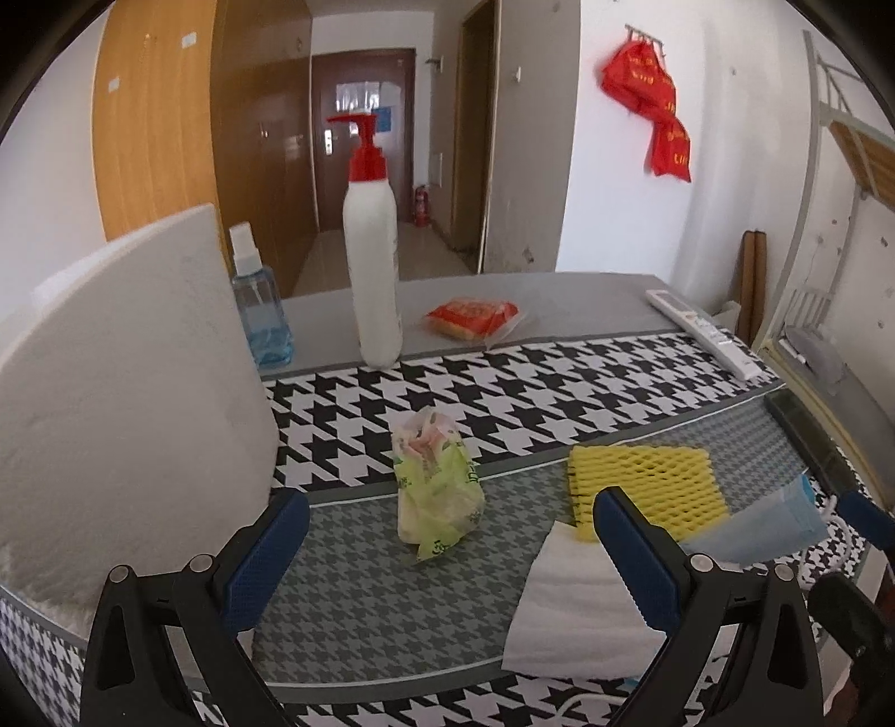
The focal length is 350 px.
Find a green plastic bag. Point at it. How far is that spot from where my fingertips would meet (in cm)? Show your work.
Where the fingertips would meet: pixel (449, 479), depth ≈ 13.1 cm
Green plastic bag: pixel (439, 495), depth ≈ 15.6 cm
Forward = object depth - fingertip depth = 15.6 - 13.1 = 2.5 cm
Right of the fingertips ≈ -0.5 cm
Down from the fingertips ≈ 1.5 cm
Distance = √(forward² + right² + down²) = √(2.5² + (-0.5)² + 1.5²) = 3.0 cm
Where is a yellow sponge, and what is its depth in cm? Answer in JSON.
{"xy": [669, 483], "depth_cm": 17.9}
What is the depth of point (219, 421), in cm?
13.3
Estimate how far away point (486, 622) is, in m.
0.137
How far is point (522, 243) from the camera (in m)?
1.518
